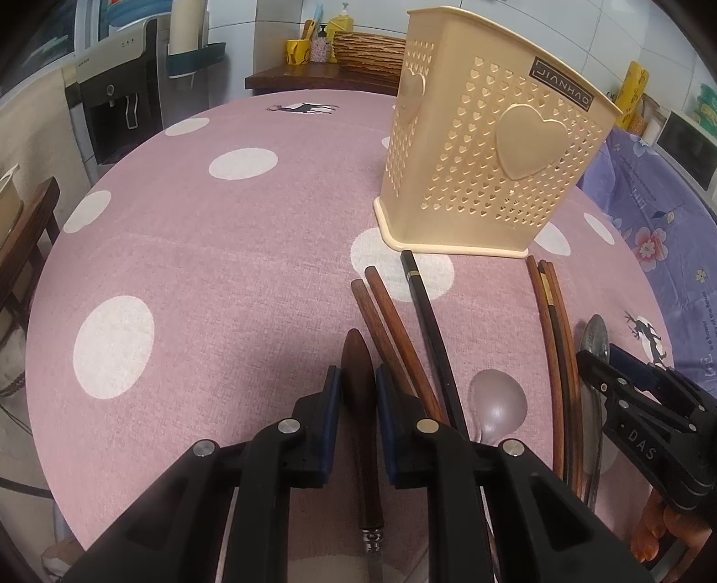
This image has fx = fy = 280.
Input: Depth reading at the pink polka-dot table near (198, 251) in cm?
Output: The pink polka-dot table near (198, 251) sits about 16.4cm away.
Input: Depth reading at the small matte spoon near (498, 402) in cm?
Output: Approximately 13.1cm.
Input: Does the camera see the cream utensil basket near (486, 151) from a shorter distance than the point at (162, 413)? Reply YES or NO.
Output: NO
